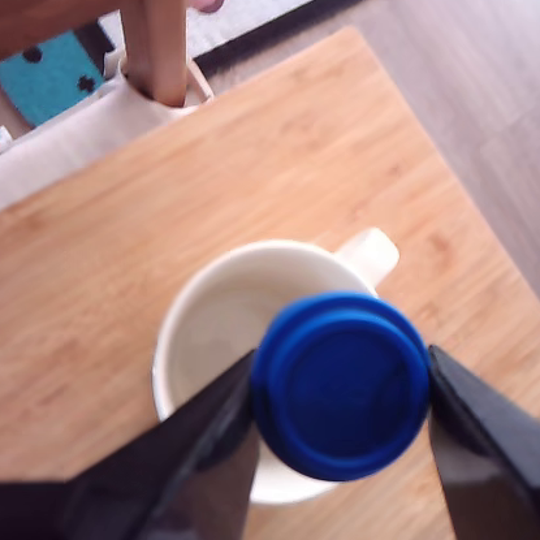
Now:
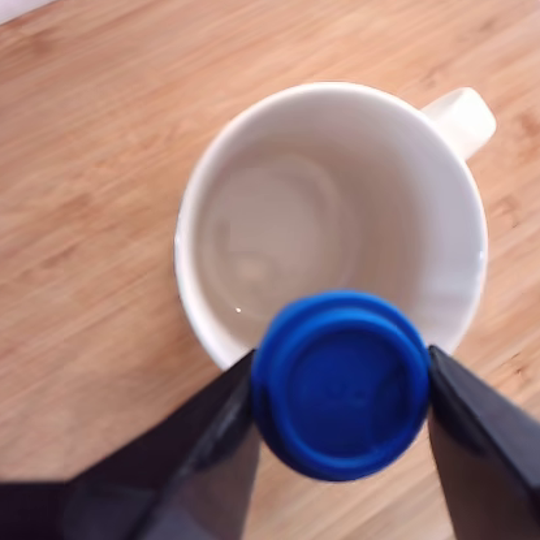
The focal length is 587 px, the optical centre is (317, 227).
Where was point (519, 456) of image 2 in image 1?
on the gripper
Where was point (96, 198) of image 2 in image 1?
[83, 342]
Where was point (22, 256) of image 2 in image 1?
[22, 399]
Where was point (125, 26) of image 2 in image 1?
[103, 200]
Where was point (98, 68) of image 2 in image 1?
[82, 235]
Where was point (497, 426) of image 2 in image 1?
on the gripper
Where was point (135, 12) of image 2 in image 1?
[111, 188]
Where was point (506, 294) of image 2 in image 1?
hidden
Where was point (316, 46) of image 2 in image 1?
[259, 199]
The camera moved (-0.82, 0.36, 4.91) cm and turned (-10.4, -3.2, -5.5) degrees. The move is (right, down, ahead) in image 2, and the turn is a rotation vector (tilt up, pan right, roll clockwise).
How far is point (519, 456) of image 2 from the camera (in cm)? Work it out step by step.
Match in image 1: it moves with the camera, so can't triangulate
Depth ≈ 8.3 cm
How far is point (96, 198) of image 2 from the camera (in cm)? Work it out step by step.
Match in image 1: (83, 342)
Lens distortion: small
Without the rotation = (83, 342) rotated by (10.4, 3.2, 5.5) degrees = (119, 212)
Parallax in x = 119 - 96 = 23 px
Pixels from centre = 119 - 317 = -198 px
Depth = (focal length × move right - pixels from centre × move ahead) / parallax = (587 × (-0.82) - (-198) × 4.91) / 23 = (-481.34 - (-972.18)) / 23 = 490.84 / 23 = 21.3 cm
